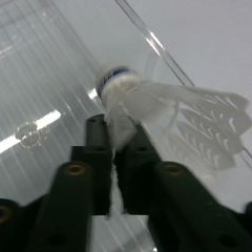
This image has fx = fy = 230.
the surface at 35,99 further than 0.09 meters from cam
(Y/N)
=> Y
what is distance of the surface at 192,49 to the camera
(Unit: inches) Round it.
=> Somewhere near 8 inches.
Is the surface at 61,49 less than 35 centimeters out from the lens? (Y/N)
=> Y
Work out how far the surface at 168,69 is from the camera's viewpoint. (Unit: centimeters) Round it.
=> The camera is 20 centimeters from the surface at 168,69.
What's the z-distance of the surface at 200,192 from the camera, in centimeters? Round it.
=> Roughly 7 centimeters from the viewpoint.
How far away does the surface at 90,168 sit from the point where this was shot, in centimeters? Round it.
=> Close to 7 centimeters.
